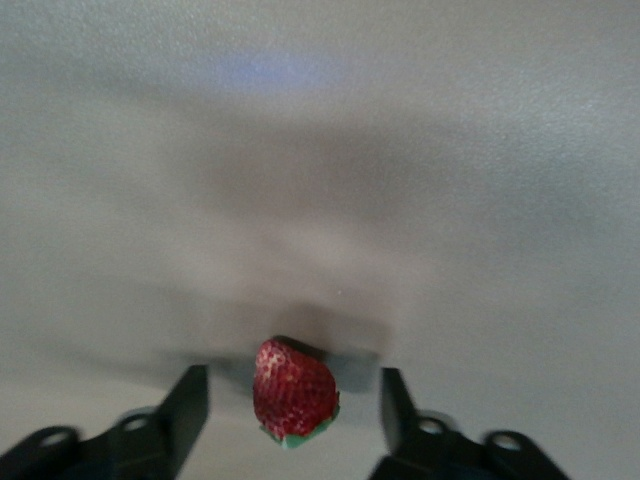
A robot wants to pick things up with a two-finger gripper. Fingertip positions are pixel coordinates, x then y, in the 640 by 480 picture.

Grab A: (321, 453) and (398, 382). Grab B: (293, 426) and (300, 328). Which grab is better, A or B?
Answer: B

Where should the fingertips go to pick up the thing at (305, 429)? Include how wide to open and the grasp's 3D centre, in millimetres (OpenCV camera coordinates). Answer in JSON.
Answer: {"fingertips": [[227, 377], [365, 382]], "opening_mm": 54, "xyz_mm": [-10, 54, 150]}

